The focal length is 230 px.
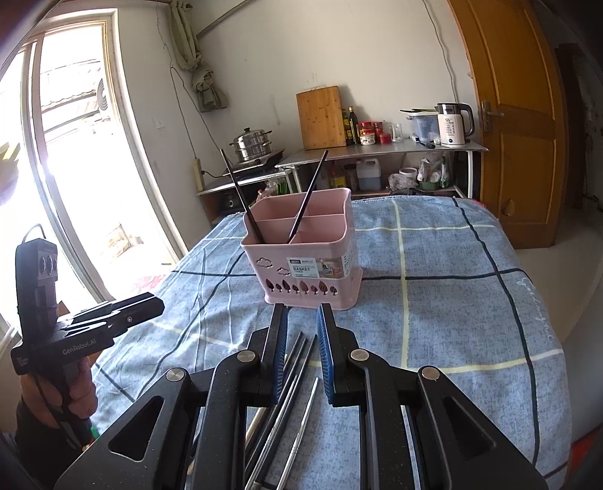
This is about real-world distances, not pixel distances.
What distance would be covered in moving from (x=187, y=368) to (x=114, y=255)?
4.04 metres

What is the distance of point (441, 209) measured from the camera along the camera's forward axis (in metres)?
0.46

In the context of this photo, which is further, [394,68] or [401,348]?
[394,68]

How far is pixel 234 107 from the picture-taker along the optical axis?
1.52 meters

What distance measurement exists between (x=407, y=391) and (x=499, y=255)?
0.38 metres

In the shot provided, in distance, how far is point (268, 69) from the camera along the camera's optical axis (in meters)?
1.29

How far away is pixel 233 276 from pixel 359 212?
0.32m

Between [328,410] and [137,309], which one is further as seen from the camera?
[328,410]

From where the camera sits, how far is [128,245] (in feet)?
10.65

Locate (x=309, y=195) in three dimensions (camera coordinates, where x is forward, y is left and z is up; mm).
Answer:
(287, -12, 73)

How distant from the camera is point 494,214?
1065 millimetres

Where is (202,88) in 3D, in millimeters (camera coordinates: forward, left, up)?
(1337, 753, 1266)

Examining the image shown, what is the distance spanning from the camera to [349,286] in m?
0.30

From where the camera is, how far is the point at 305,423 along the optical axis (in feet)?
0.62

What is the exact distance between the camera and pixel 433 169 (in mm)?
1260

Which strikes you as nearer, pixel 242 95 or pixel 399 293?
pixel 399 293

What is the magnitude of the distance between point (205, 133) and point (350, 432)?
73.54 inches

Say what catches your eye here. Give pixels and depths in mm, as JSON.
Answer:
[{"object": "pink divided utensil basket", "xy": [305, 263], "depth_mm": 289}]
